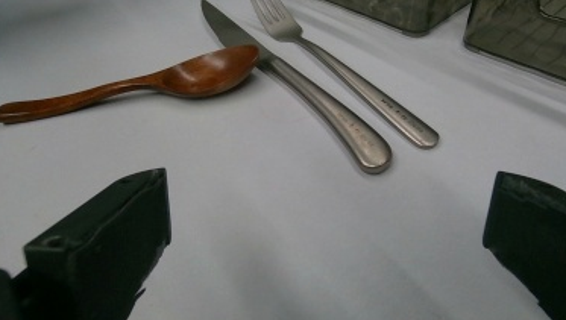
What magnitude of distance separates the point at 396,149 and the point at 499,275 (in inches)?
2.68

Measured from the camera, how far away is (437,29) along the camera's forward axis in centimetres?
21.9

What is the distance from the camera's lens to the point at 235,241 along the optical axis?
0.471 ft

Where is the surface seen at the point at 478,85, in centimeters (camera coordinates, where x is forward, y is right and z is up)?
(17.9, 10.9, 4.1)

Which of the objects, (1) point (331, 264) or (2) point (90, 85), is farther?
(2) point (90, 85)

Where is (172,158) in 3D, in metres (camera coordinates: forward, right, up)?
(0.182, -0.060, 0.001)

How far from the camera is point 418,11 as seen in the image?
20.7 centimetres

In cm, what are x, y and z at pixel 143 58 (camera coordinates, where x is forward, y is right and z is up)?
(25.6, -10.8, 7.9)

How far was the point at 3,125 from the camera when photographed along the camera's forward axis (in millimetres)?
228

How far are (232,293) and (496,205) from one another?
97 millimetres

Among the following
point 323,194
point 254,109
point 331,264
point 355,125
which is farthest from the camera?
point 254,109

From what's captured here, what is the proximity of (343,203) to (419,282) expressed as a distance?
0.043m

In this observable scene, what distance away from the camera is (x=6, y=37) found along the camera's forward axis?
32.2 cm

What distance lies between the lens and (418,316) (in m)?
0.113

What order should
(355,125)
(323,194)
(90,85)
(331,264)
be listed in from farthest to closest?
1. (90,85)
2. (355,125)
3. (323,194)
4. (331,264)

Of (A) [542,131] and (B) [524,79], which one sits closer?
(A) [542,131]

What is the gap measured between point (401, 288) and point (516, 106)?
0.382ft

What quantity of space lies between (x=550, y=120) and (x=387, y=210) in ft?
0.315

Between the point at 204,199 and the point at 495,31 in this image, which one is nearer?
the point at 204,199

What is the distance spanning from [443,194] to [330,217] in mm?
50

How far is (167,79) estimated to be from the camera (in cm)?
20.9

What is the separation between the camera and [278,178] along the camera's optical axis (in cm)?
16.1

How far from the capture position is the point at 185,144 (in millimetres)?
187
